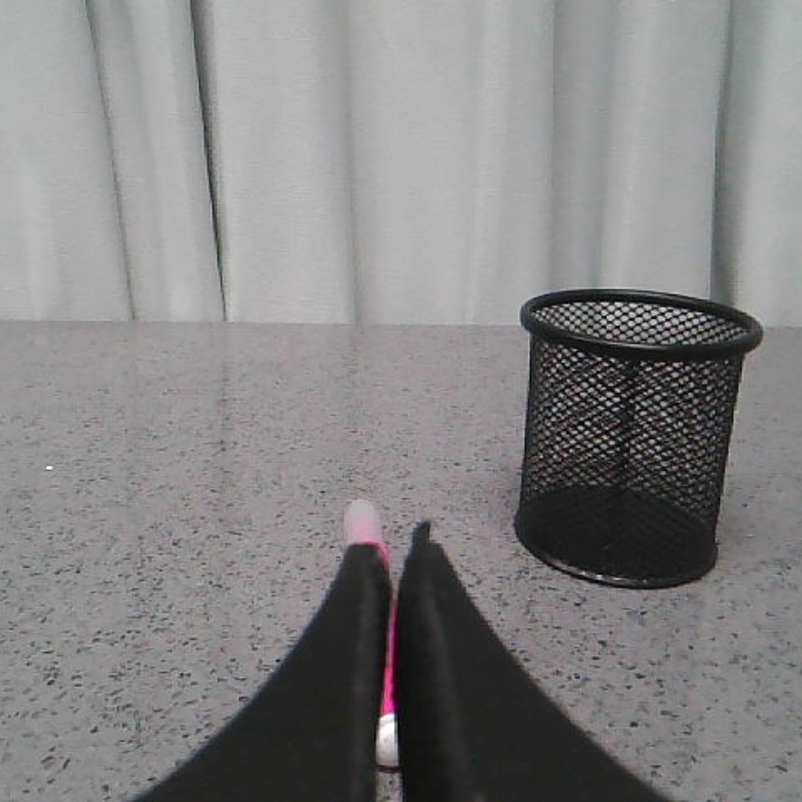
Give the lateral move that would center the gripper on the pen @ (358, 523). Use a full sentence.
Centering the tool tip on the pen @ (358, 523) calls for a sideways translation of 1.2 cm to the left.
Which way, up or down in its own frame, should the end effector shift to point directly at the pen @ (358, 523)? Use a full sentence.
In the end effector's frame, pointing straight at the pen @ (358, 523) requires the gripper to move down.
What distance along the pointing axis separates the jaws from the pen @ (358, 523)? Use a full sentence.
Along where the gripper points, the separation between its tips and the pen @ (358, 523) is 19.3 cm.
